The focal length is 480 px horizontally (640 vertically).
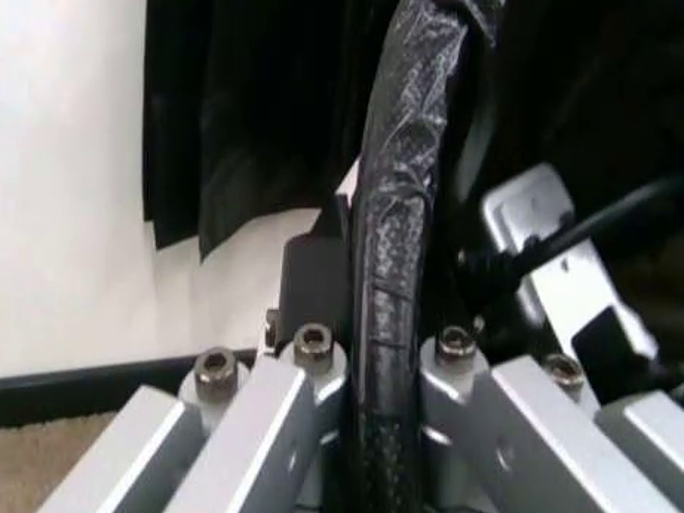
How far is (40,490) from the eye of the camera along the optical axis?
1.593 feet

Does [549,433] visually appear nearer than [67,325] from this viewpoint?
Yes

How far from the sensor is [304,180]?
499 mm

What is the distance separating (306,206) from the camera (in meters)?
0.536

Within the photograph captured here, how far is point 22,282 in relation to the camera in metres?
0.451

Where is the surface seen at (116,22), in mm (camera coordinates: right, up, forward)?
(-191, 148, 386)

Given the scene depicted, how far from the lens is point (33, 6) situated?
1.162 feet

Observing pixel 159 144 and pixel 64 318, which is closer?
pixel 159 144

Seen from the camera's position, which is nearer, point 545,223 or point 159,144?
point 545,223

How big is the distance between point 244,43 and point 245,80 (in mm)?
25

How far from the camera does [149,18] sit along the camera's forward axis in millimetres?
385

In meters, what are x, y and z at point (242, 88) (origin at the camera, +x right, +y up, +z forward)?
(-0.085, 0.107, 0.398)

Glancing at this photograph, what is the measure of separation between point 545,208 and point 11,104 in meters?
0.410

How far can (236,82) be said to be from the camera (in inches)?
15.40

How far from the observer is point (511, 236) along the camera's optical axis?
180 mm

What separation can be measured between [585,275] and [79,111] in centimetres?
40.4

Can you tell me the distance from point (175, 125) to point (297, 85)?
4.37 inches
